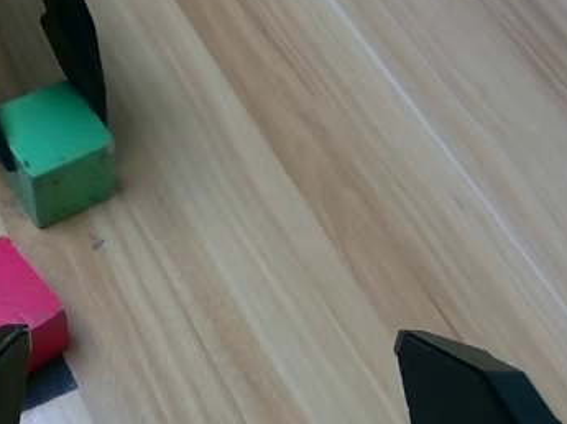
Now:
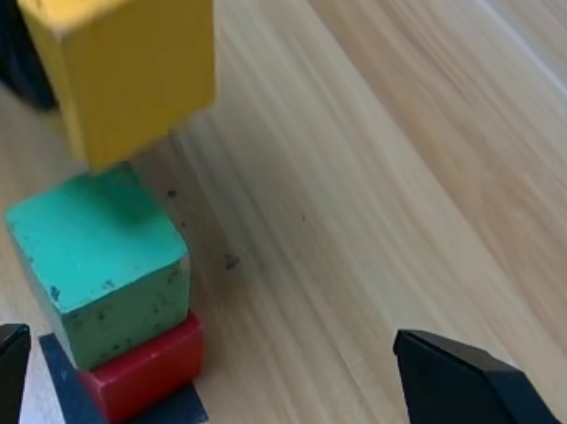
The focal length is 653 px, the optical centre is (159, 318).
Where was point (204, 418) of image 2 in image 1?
[74, 386]
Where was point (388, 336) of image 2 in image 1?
[237, 307]
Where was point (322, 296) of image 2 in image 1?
[178, 272]
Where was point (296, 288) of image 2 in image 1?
[155, 266]
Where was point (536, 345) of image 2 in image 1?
[357, 309]
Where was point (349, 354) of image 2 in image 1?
[200, 323]
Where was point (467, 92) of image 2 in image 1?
[309, 81]
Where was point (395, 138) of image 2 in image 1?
[245, 125]
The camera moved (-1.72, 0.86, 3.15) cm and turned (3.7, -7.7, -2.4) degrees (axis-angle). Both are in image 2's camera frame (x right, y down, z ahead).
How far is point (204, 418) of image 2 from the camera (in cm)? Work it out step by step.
Same point in image 1: (74, 386)
Lens distortion: small
With the camera's turn undone = (74, 386) rotated by (-3.7, 7.7, 2.4) degrees = (158, 426)
Disparity in x = 158 − 204 = -46 px
Pixels from centre = 158 − 159 = -1 px
Depth = (focal length × move right − pixels from centre × move ahead) / disparity = (653 × (-1.72) − (-1) × 3.15) / (-46) = (-1123.16 − (-3.15)) / (-46) = -1120.01 / (-46) = 24.3 cm
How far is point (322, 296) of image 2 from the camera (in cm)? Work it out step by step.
Same point in image 1: (178, 272)
Lens distortion: small
With the camera's turn undone = (178, 272) rotated by (-3.7, 7.7, 2.4) degrees = (268, 317)
Disparity in x = 268 − 322 = -54 px
Pixels from centre = 268 − 159 = 109 px
Depth = (focal length × move right − pixels from centre × move ahead) / disparity = (653 × (-1.72) − 109 × 3.15) / (-54) = (-1123.16 − 343.35) / (-54) = -1466.51 / (-54) = 27.2 cm
